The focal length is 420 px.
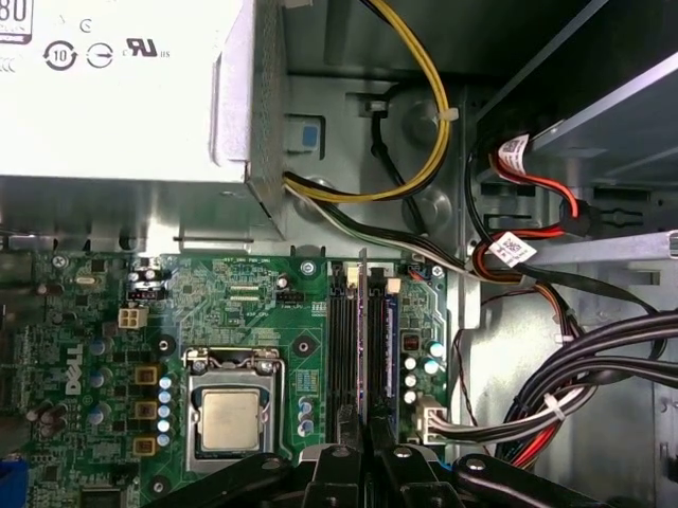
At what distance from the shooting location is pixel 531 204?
0.249m

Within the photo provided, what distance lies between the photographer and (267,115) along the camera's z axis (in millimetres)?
128

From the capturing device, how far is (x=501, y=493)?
0.089 metres

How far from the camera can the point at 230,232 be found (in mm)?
203

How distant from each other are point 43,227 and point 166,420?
11.4 cm

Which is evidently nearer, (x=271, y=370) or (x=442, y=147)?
(x=442, y=147)

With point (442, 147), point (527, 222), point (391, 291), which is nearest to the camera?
point (442, 147)

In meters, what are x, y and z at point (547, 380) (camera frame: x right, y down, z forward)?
(0.095, 0.055, 0.189)

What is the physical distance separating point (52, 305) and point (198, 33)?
19.4 cm

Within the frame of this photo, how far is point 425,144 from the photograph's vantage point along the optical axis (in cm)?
25.3

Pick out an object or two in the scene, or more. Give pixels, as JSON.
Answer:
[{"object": "ram", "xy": [366, 339]}]

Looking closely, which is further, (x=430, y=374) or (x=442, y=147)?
(x=430, y=374)

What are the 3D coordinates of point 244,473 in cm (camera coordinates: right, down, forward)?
(-2.2, 4.9, 9.6)

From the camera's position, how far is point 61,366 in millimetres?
221

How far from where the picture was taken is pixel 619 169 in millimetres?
212

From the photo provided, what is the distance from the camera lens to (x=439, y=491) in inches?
3.36

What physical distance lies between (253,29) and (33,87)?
0.160 ft

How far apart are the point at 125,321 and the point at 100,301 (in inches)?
0.85
